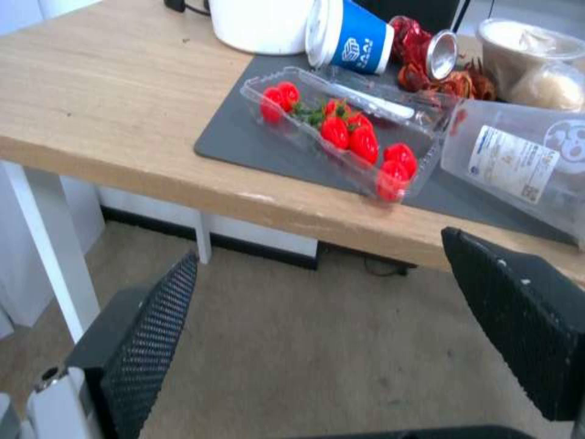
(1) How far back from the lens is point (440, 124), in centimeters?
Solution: The camera is 33.0 cm from point (440, 124).
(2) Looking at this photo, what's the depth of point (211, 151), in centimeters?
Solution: It's roughly 27.5 cm from the lens.
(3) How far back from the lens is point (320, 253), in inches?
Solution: 47.9 in, roughly.
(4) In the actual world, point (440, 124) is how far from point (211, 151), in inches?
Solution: Around 9.8 in.
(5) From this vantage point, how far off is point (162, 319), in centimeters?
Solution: It's about 9.4 cm away.
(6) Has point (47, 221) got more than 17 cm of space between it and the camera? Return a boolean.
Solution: true
